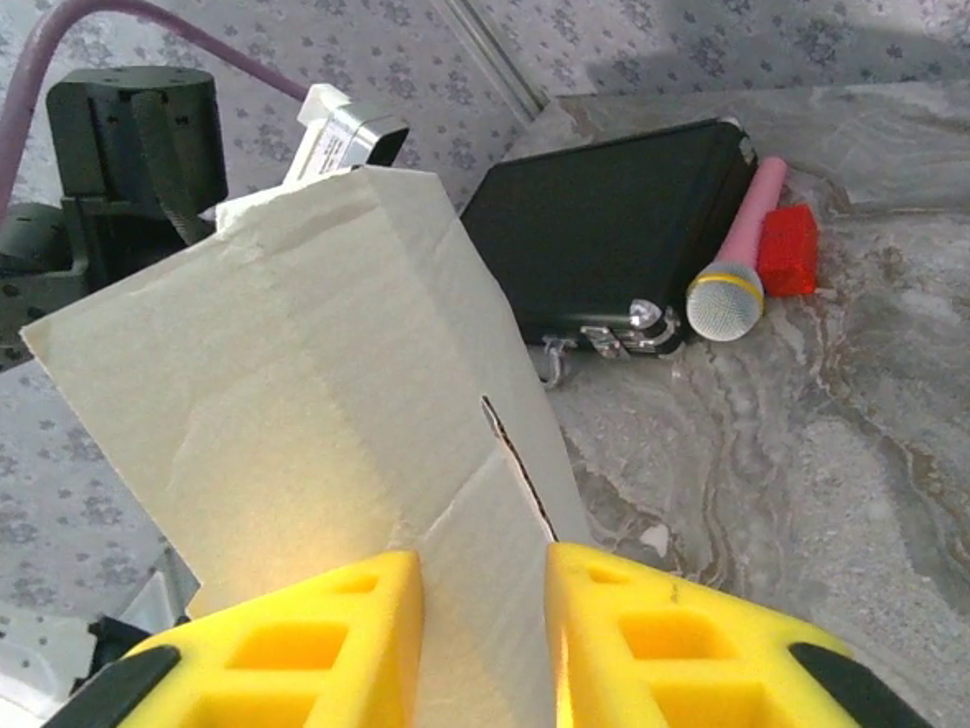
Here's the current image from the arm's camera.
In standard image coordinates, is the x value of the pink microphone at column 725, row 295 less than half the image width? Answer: no
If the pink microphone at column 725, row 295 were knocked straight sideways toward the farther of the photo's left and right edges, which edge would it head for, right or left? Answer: left
